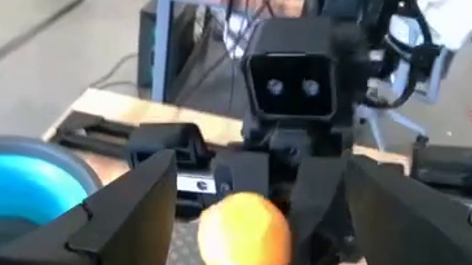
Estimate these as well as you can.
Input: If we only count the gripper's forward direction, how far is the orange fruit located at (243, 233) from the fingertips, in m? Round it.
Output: 0.02 m
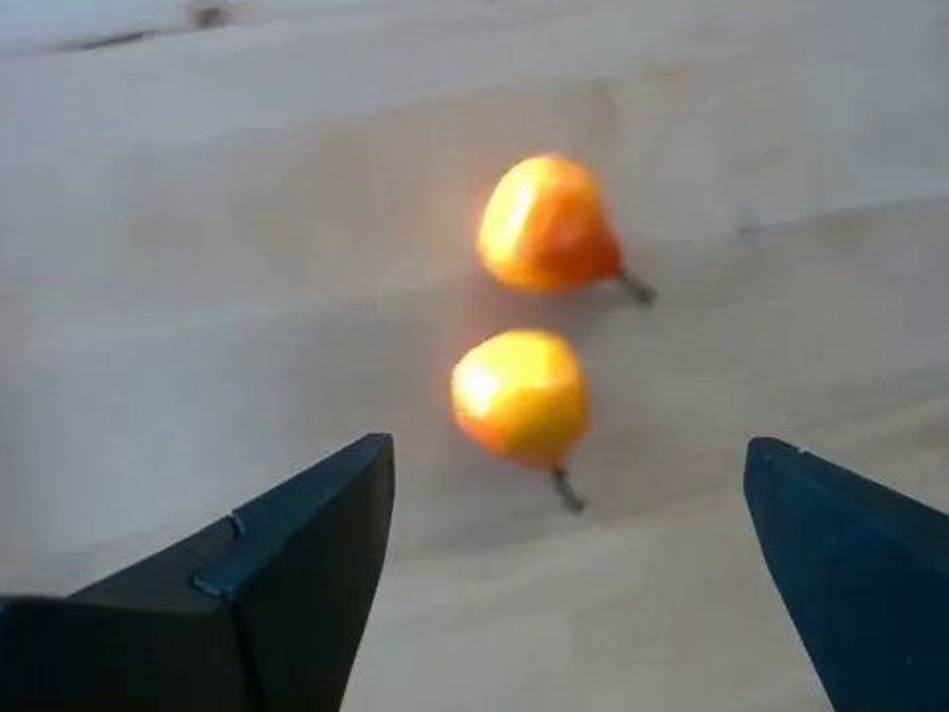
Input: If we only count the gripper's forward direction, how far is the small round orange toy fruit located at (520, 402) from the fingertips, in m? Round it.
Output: 0.03 m
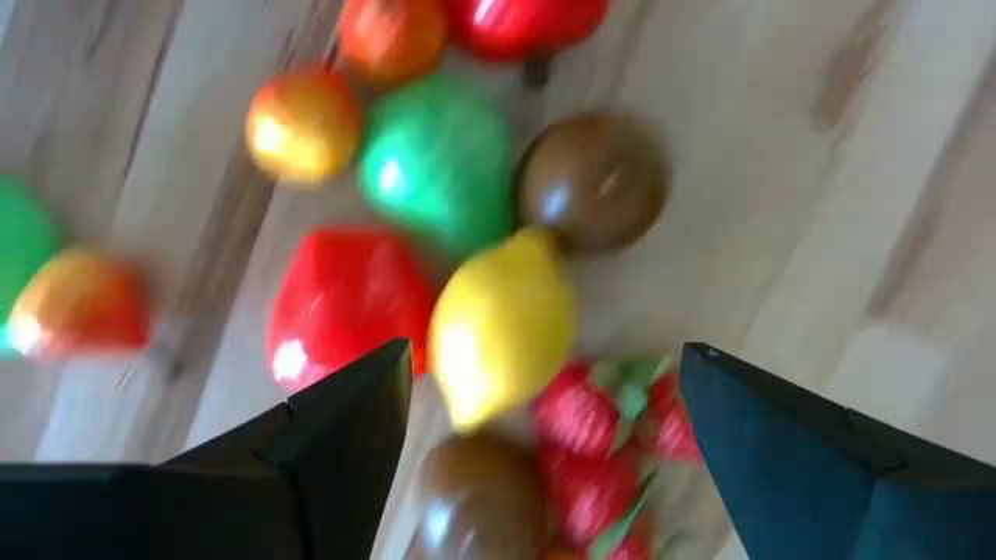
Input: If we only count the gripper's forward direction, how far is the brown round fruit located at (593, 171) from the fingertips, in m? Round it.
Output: 0.06 m
